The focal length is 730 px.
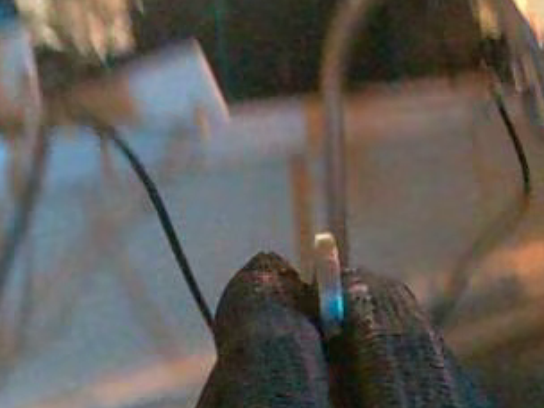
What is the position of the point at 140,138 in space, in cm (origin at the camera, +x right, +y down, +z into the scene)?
(-9.1, -4.4, 50.2)

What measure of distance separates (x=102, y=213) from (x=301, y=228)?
0.582 feet

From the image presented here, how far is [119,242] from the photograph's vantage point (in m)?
0.53

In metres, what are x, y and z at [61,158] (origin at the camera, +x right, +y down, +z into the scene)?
(-0.139, -0.029, 0.478)

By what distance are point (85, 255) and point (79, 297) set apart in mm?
32

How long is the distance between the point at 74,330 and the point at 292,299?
1.526ft

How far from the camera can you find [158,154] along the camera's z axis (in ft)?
1.68

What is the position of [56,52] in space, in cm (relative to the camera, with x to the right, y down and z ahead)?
(-15.2, -10.5, 51.1)

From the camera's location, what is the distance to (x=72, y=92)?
0.50 m

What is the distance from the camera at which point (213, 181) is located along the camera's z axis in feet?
1.85

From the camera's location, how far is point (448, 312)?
28.69 inches

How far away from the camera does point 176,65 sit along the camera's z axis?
19.78 inches

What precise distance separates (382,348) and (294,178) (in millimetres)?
531

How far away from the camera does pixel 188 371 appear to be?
0.57 metres

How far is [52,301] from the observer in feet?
1.65

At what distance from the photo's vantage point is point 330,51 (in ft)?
1.76

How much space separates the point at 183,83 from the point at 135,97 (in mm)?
36

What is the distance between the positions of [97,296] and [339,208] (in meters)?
0.20
